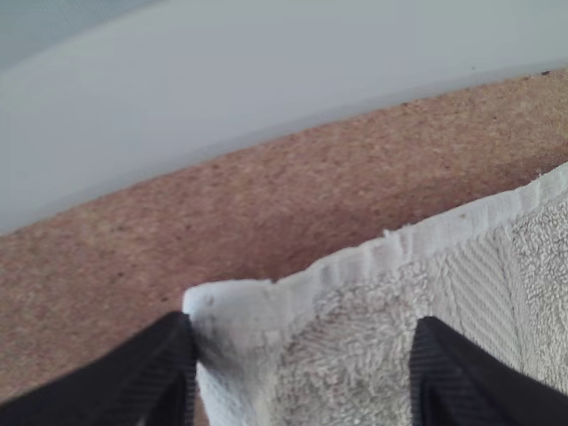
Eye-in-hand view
- Work out how far the point at <397, 164> is from the camera's viewpoint. (in m)
= 0.118
- I'd like the distance from the camera to the point at <214, 104>. (in m)
= 0.115
- Tell me the distance between the point at <397, 164> and the point at <549, 300>. (in m)
= 0.060
- What is the distance between the camera and the point at <277, 250>? (in m)
= 0.113
- Looking at this photo, what's the depth of the point at <274, 315>? (in m)
= 0.109
- Tell me the distance between the point at <214, 104> and the point at <78, 337>. (in m)
= 0.067
